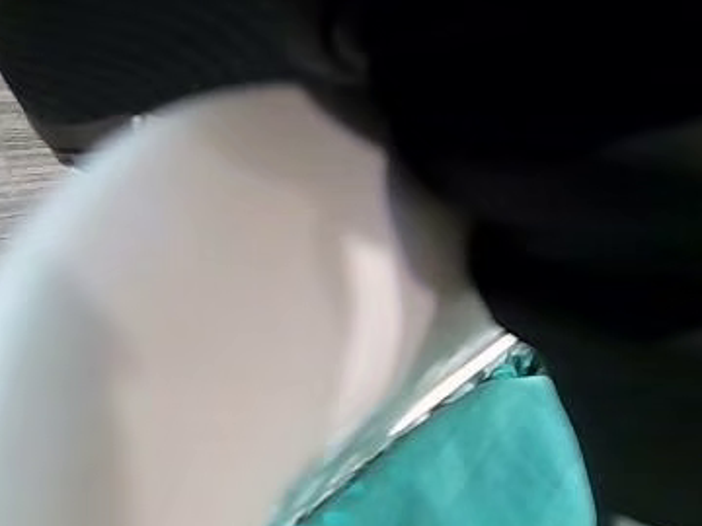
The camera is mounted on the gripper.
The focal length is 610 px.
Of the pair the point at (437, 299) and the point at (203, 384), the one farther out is the point at (437, 299).
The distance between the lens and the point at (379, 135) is 0.07m.
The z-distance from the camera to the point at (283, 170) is 0.07m.
